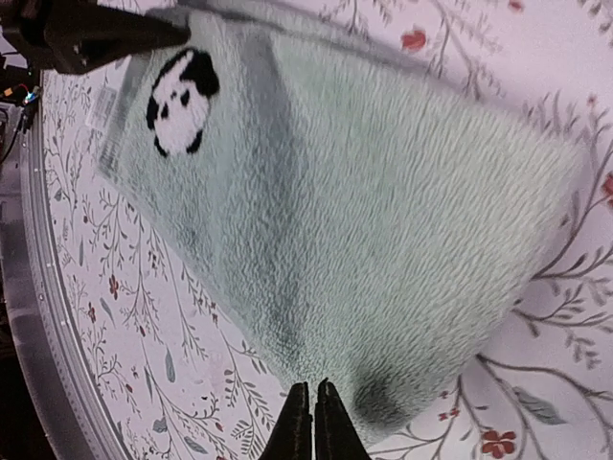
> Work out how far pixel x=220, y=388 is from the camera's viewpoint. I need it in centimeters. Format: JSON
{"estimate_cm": 16.6}
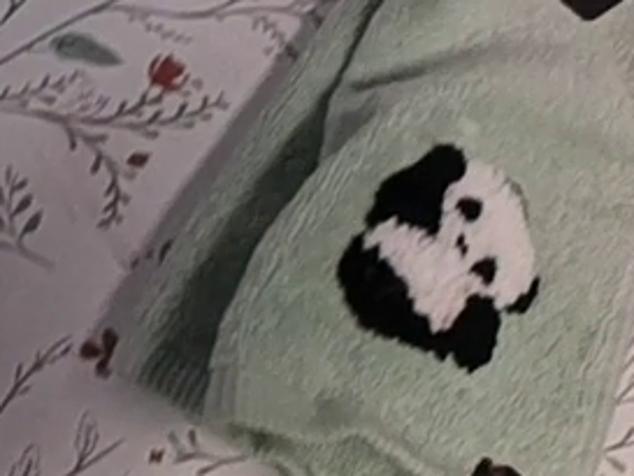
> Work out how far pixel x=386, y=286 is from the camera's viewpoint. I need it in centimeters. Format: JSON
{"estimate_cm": 21.0}
